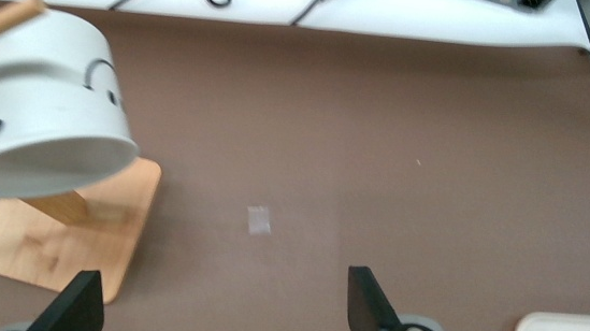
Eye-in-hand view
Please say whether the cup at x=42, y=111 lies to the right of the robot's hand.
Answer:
No
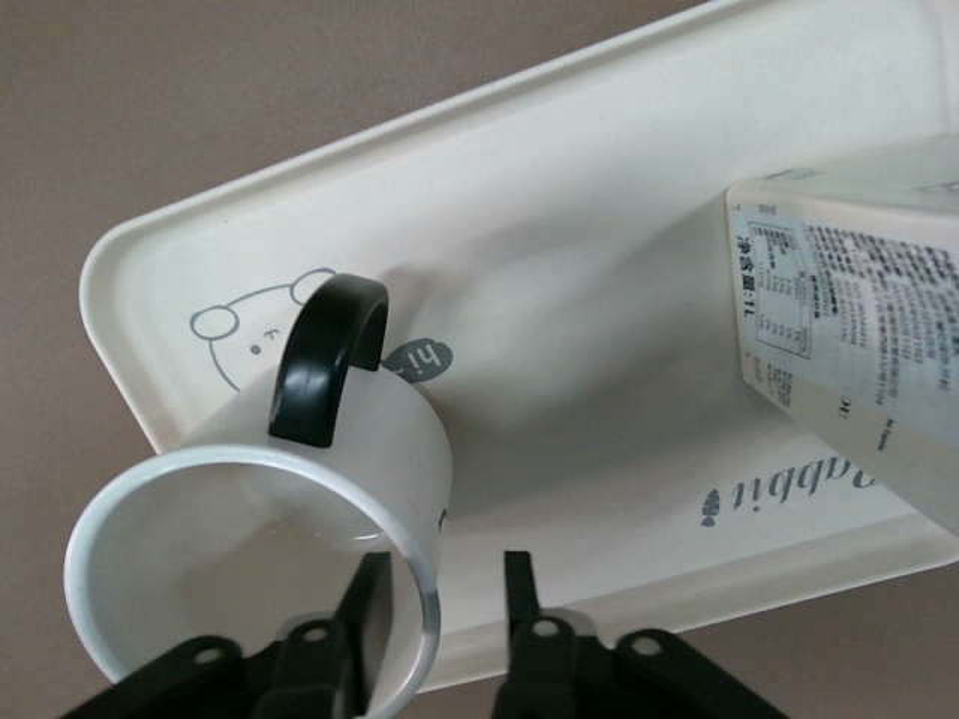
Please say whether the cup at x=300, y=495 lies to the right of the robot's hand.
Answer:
No
